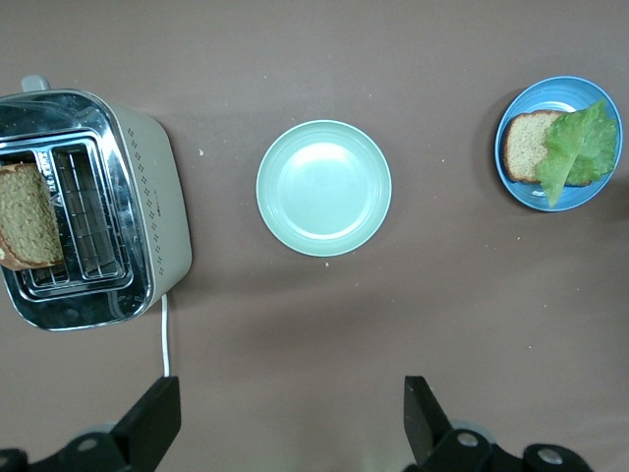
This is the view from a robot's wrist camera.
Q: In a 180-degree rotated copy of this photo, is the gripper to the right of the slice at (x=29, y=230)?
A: no
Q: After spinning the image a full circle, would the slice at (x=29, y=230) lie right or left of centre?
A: left
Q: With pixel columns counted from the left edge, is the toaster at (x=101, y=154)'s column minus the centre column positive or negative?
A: negative
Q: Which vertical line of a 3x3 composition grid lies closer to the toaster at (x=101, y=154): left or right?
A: left
